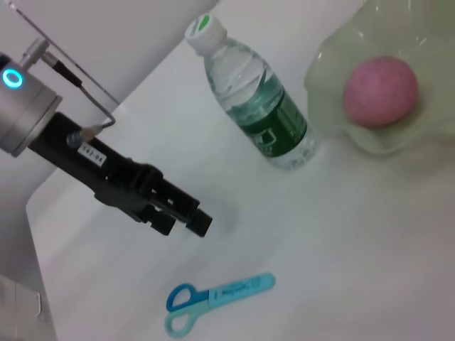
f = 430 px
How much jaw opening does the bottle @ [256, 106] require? 0.058 m
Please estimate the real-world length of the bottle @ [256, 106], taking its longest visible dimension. 0.178 m
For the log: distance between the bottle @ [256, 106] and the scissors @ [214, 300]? 0.183 m
